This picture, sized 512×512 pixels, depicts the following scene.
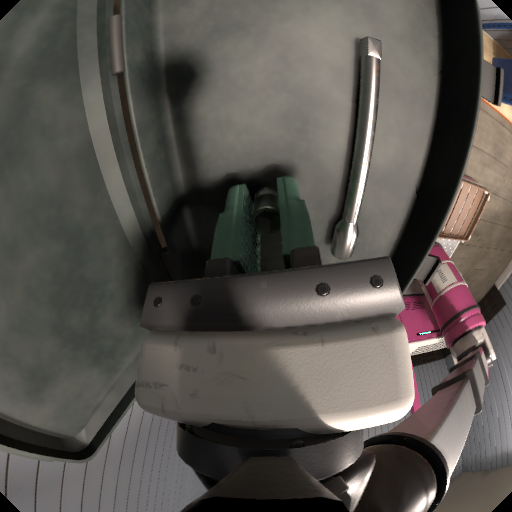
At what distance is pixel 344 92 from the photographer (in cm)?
8.6

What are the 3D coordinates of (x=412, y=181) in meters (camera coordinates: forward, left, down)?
(0.116, -0.113, -0.054)

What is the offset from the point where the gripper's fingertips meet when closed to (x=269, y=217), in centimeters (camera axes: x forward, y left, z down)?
(0.2, -0.1, 0.8)

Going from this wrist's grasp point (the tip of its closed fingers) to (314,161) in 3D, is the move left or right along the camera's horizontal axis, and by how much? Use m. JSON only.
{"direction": "right", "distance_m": 0.029}

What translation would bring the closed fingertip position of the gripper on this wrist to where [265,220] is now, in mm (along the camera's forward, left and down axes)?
(0, 1, 10)

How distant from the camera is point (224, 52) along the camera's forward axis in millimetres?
76

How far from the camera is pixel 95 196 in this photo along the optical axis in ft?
0.30

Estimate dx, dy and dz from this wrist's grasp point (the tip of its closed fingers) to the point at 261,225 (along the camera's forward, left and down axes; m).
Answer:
(-0.005, 0.004, 0.014)

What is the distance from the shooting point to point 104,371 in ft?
0.39

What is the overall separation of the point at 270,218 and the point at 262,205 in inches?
0.79

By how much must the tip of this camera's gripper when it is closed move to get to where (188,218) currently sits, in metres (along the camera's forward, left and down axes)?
(0.027, 0.059, 0.003)

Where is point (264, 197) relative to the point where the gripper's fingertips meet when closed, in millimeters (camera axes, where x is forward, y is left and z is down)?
(-9, 2, -1)

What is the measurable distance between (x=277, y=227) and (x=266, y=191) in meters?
0.03

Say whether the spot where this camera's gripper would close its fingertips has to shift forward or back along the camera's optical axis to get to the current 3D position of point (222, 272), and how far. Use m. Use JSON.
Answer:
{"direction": "back", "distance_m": 0.046}

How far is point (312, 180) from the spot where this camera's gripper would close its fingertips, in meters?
0.03

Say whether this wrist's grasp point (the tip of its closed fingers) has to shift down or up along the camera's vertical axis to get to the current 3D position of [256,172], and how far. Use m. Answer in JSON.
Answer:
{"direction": "up", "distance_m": 0.021}

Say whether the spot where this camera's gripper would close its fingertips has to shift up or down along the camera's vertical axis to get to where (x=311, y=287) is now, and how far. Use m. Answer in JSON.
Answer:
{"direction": "down", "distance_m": 0.042}

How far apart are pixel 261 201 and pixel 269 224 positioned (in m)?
0.02

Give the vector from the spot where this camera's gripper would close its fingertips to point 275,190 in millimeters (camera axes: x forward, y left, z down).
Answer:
(0, -5, -9)

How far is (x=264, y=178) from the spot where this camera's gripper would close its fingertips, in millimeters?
18
